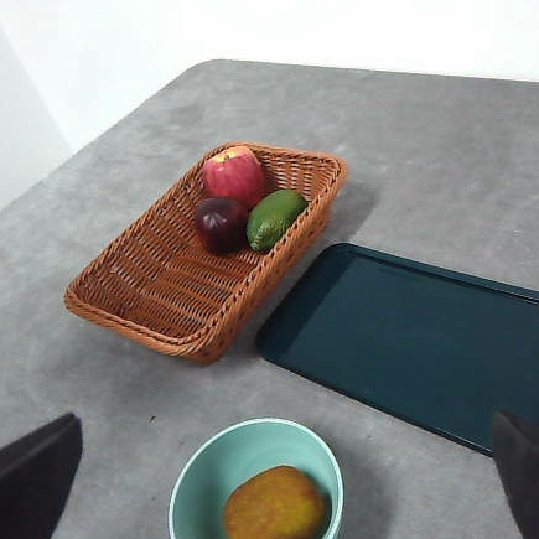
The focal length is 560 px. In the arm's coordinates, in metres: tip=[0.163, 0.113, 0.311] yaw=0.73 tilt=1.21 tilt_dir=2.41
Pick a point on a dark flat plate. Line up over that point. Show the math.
Dark flat plate: pixel (430, 340)
Spot straight below the gripper: below the image
Offset right in the image ~ 0.052 m
Offset up in the image ~ 0.267 m
Image right, in the arm's axes = (cos(yaw), sin(yaw)) = (cos(0.73), sin(0.73)) = (0.745, 0.667)
Image up, in the arm's axes = (-sin(yaw), cos(yaw)) = (-0.667, 0.745)
Move = offset right * image right + offset up * image up = 0.052 * (0.745, 0.667) + 0.267 * (-0.667, 0.745) = (-0.139, 0.234) m
Target = tip + move = (0.163, 0.113) + (-0.139, 0.234) = (0.024, 0.347) m
Length of the move = sqrt((-0.139)**2 + 0.234**2) = 0.272 m
Already lined up (within 0.02 m)? 0.272 >= 0.02, so no
